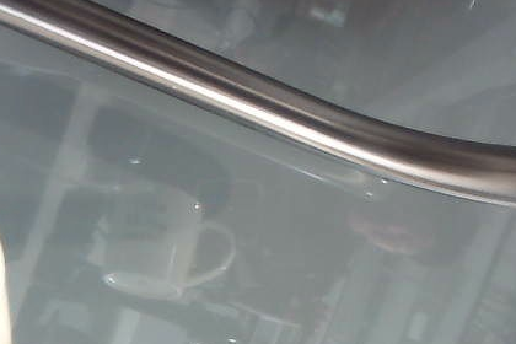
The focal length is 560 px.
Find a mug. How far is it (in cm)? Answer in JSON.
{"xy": [155, 227], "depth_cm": 32.9}
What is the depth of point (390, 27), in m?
0.32
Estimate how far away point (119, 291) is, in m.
0.34
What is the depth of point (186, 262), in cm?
33.3
